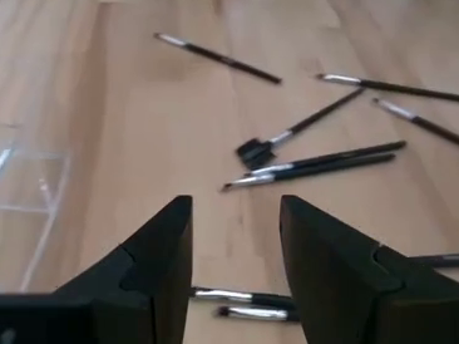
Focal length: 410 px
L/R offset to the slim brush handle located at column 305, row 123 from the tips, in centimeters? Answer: About 7.5 centimeters right.
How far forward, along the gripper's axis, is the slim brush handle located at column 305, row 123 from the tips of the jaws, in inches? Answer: About 9.0 inches, forward only.
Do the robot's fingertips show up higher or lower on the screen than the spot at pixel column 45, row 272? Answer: The robot's fingertips are higher in the photo.
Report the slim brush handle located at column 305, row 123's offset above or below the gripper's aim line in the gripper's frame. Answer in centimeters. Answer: You'd move 4.3 centimeters down.
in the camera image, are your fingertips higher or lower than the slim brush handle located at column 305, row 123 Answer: In the camera image, the fingertips appear lower than the slim brush handle located at column 305, row 123.
